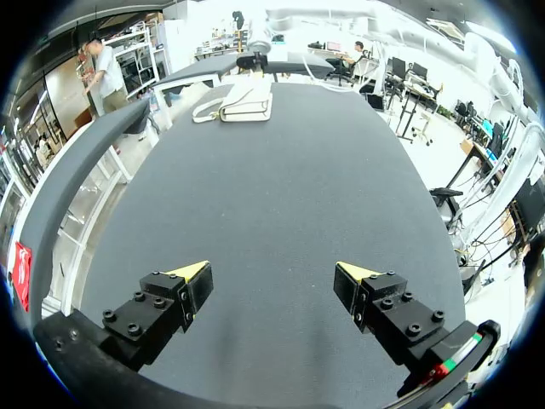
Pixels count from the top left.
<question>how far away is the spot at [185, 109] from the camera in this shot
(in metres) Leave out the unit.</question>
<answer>2.437</answer>
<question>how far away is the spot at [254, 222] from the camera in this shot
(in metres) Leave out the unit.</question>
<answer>0.268</answer>
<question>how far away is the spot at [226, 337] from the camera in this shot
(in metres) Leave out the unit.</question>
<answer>0.167</answer>
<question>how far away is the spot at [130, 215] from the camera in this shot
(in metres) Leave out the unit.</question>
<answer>0.276</answer>
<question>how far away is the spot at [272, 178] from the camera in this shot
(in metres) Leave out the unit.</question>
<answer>0.324</answer>
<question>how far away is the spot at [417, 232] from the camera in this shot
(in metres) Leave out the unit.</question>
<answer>0.244</answer>
